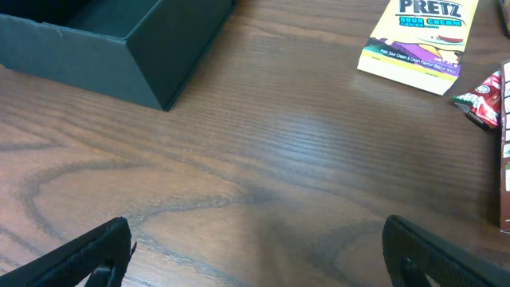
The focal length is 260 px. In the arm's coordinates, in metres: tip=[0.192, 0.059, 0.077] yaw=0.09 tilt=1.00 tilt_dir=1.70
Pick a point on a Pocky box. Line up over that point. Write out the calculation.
Pocky box: pixel (413, 50)
Spot straight below the gripper: (261, 267)
Error right in the image ≈ 0.137 m
Error up in the image ≈ 0.168 m
Image right, in the arm's axes = (cos(yaw), sin(yaw)) = (cos(0.09), sin(0.09)) = (0.996, 0.090)
Image up, in the arm's axes = (-sin(yaw), cos(yaw)) = (-0.090, 0.996)
Move = error right * image right + error up * image up = 0.137 * (0.996, 0.090) + 0.168 * (-0.090, 0.996) = (0.121, 0.180) m
Target = tip + move = (0.192, 0.059) + (0.121, 0.180) = (0.313, 0.239) m
Length of the move = sqrt(0.121^2 + 0.180^2) = 0.217 m
Lined up already (within 0.02 m)? 0.217 >= 0.02, so no
